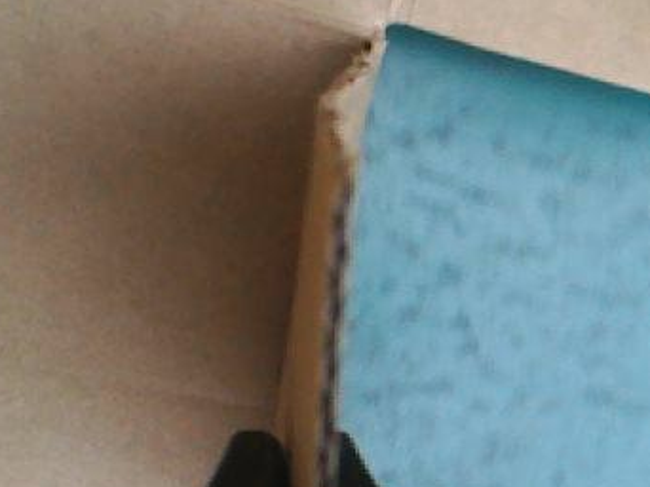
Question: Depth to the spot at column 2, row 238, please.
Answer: Around 0.150 m.

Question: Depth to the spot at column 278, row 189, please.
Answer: Around 0.162 m.

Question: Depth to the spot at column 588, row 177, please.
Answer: Around 0.180 m.

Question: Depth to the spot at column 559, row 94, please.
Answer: Around 0.175 m.

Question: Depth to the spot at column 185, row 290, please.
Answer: Around 0.160 m.

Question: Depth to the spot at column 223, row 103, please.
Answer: Around 0.157 m.

